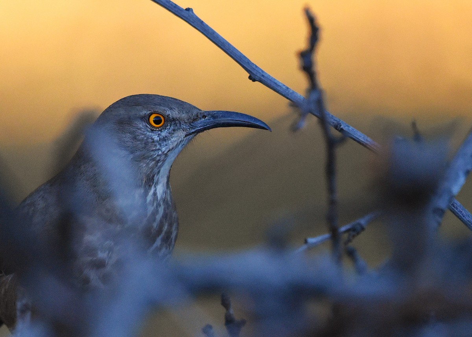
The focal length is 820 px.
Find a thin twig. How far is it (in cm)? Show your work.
Location: (328, 134)
Edges: (305, 9), (339, 262)
Span in the image = sqrt((339 - 305)^2 + (262 - 9)^2) = 255 px
Real span ≈ 10.5 cm
Distance = focal length * real span / span in the image = 820 * 10.5 / 255 = 33.8 cm
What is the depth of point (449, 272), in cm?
30.1
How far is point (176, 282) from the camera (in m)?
0.314
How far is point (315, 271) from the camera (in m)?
0.309
